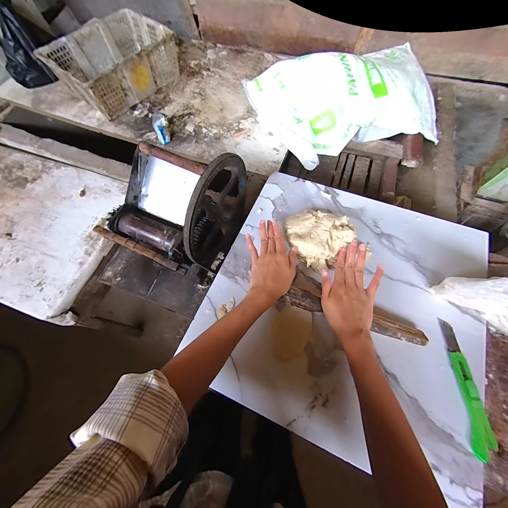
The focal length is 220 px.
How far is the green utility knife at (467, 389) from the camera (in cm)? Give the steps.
Edges: (440, 318), (488, 463)
True size parallel to the image plane ≈ 24.8 cm
Size in pixels = √((488 − 440)² + (463 − 318)²) = 153 px
Distance from the camera = focal length × true size ÷ size in pixels = 220 × 24.8 ÷ 153 = 35.7 cm
